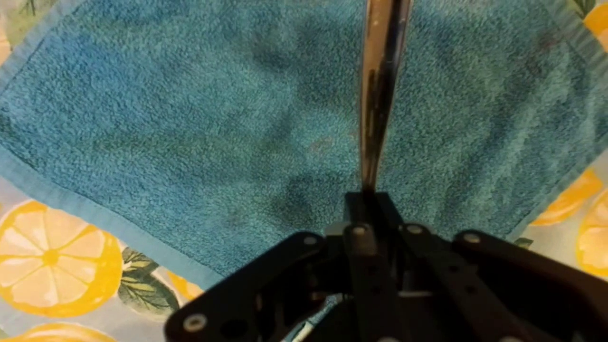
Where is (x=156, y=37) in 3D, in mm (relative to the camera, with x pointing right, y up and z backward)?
(-82, 74, -190)

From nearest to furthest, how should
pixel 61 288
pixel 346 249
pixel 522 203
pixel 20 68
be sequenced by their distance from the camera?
pixel 346 249 < pixel 20 68 < pixel 61 288 < pixel 522 203

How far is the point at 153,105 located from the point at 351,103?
0.115 m

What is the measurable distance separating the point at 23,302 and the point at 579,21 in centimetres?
38.7

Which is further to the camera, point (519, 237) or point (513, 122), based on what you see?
point (519, 237)

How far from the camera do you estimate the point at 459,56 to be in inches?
8.36

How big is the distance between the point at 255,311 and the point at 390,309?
0.035 m

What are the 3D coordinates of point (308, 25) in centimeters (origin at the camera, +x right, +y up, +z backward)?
(0.1, 8.4, -19.8)

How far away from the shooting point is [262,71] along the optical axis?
0.658 ft

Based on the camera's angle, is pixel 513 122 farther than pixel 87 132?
Yes

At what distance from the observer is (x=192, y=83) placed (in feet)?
0.648

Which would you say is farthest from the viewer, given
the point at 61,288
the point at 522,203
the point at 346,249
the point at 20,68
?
the point at 522,203

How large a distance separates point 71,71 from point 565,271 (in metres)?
0.238

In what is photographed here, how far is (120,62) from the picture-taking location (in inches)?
7.49

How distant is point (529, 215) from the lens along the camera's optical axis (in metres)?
0.244

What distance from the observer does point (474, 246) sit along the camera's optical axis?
116mm

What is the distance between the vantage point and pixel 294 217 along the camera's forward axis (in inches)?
8.76

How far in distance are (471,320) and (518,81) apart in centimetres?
19.7

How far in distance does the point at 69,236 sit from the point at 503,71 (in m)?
0.285

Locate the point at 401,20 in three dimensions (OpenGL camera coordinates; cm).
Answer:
(3.4, 5.5, -12.4)

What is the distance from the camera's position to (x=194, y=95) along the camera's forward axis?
0.199m

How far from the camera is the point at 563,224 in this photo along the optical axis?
250 mm

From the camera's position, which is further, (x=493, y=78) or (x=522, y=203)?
(x=522, y=203)
